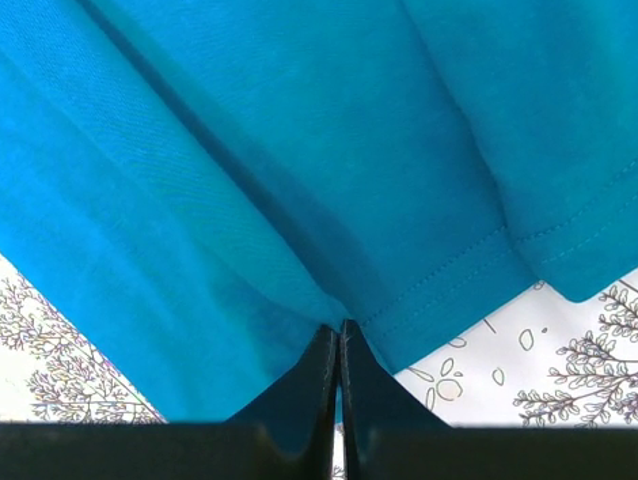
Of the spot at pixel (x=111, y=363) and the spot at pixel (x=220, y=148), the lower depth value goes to the spot at pixel (x=220, y=148).
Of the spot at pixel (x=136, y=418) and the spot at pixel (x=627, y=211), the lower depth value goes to the spot at pixel (x=627, y=211).
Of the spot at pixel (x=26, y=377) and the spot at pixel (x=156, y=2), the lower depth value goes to the spot at pixel (x=156, y=2).
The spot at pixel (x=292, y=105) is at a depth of 14.0 centimeters.
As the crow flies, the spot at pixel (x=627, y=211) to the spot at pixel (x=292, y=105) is 8.7 centimeters.
